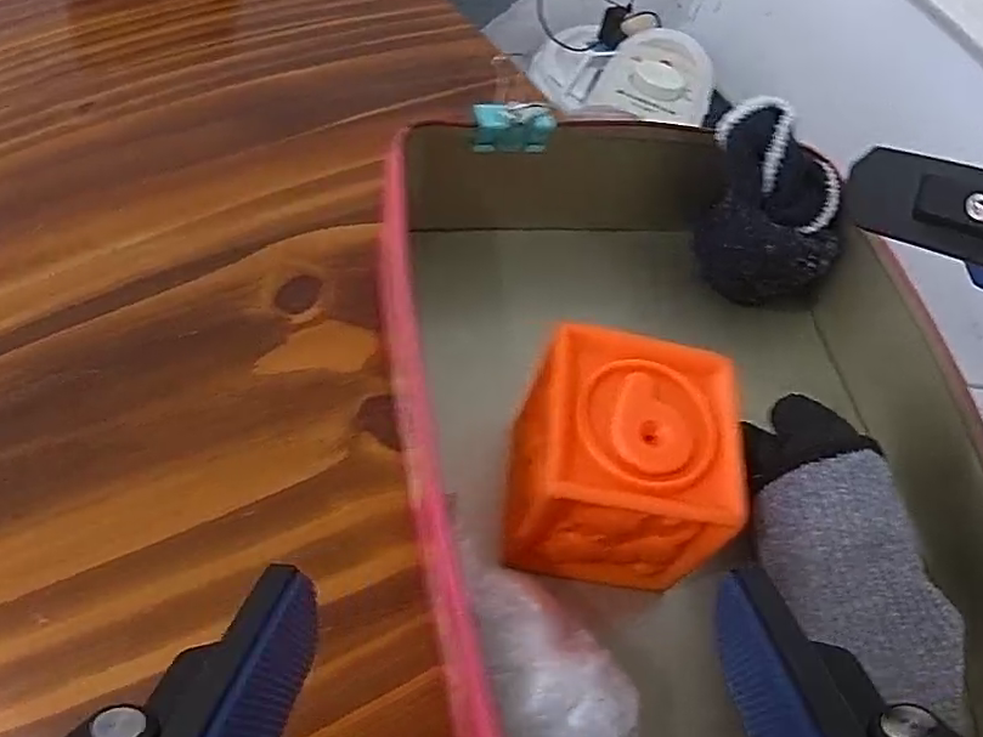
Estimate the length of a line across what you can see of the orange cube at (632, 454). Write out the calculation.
True size ≈ 7.3 cm
Edge pixels: (613, 587), (649, 337)
Size in pixels = √((649 - 613)² + (587 - 337)²) = 253 px
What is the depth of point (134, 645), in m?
0.181
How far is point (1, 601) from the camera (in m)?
0.176
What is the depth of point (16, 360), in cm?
21.9
